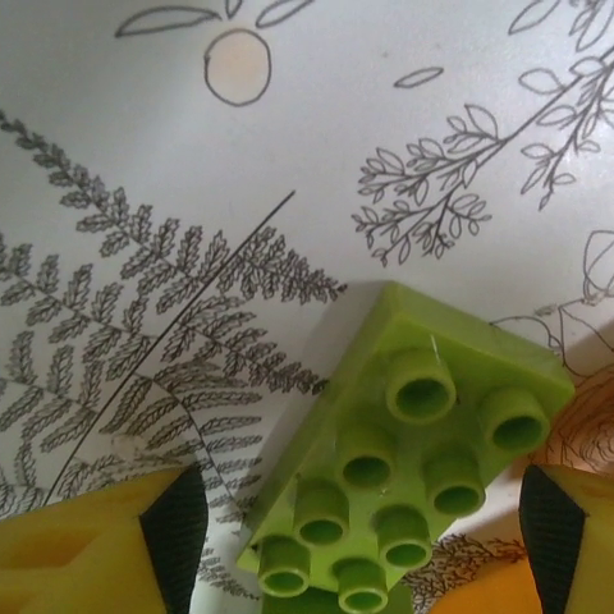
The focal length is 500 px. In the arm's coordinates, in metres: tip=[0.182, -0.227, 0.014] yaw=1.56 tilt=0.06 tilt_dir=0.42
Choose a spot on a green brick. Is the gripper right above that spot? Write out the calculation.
Green brick: at (435, 397)
Where the gripper would land: (363, 490)
Gap right in the picture ≈ 0.010 m
Gap up in the picture ≈ 0.030 m
Picture right, in the arm's axes = (cos(yaw), sin(yaw)) = (cos(1.56), sin(1.56)) = (0.011, 1.000)
Picture up, in the arm's axes = (-sin(yaw), cos(yaw)) = (-1.000, 0.011)
Move = gap right * picture right + gap up * picture up = 0.010 * (0.011, 1.000) + 0.030 * (-1.000, 0.011) = (-0.030, 0.010) m
New position = tip + move = (0.182, -0.227) + (-0.030, 0.010) = (0.152, -0.217) m
Length of the move = sqrt((-0.030)^2 + 0.010^2) = 0.032 m
Lined up (within 0.02 m)? 0.032 >= 0.02, so no
